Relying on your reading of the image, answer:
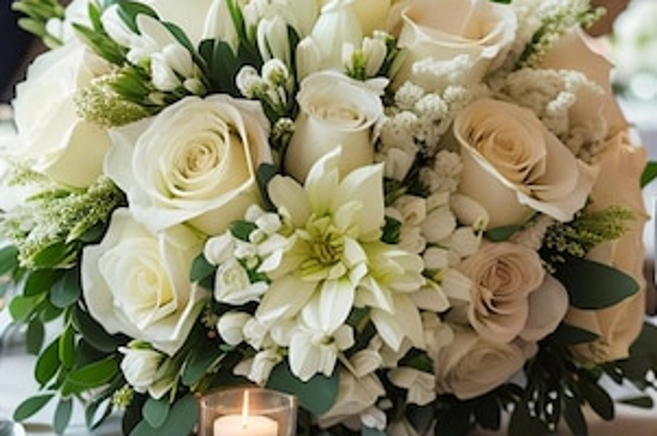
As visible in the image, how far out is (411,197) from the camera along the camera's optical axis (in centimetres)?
116

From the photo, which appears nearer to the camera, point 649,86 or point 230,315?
point 230,315

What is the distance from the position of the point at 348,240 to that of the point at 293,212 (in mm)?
49

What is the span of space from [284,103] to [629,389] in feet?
1.62

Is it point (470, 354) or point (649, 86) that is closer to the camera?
point (470, 354)

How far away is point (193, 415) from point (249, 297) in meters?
0.11

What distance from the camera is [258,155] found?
117 cm

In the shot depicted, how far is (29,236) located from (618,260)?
46 centimetres

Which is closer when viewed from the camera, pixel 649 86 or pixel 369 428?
pixel 369 428

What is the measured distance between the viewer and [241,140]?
1.18m

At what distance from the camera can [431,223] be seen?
1155 millimetres

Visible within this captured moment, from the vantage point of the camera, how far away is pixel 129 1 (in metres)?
1.23

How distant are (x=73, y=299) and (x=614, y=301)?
1.34ft

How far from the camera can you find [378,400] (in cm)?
122

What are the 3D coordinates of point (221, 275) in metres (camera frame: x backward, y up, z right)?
(-1.15, -0.04, -0.08)

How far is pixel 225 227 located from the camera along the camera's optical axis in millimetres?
1177

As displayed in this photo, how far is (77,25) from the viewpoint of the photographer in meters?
1.27

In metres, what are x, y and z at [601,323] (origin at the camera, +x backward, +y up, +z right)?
(-1.26, -0.08, 0.21)

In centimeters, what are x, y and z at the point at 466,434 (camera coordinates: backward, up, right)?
(-127, -17, 11)

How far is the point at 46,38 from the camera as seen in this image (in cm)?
142

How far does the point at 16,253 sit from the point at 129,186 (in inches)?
6.2
